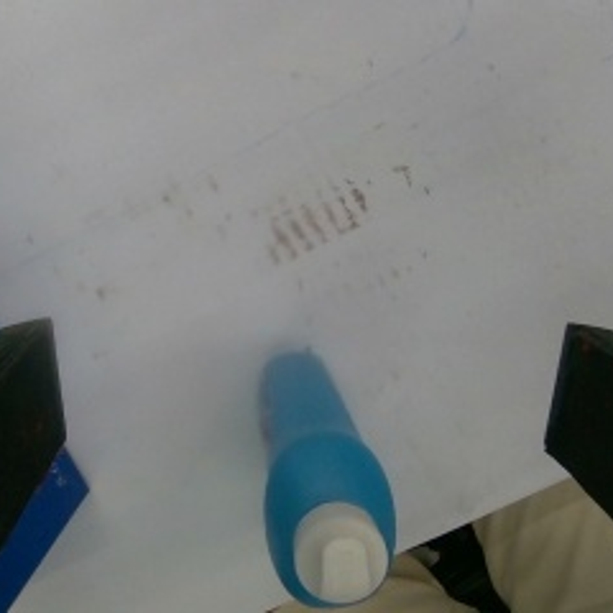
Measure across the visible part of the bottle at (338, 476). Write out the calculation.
Physical size ~ 4.6 cm
Edge pixels: (267, 480), (385, 475)
Size in the image = sqrt((385 - 267)**2 + (480 - 475)**2) = 118 px
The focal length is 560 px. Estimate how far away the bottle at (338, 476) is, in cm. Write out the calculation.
Depth = focal length * physical size / size in the image = 560 * 4.6 / 118 = 21.8 cm
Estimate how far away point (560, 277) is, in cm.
37.0
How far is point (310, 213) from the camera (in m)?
0.36
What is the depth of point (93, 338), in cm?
37.0
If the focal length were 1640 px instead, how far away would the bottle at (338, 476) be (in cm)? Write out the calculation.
Depth = focal length * physical size / size in the image = 1640 * 4.6 / 118 = 63.9 cm
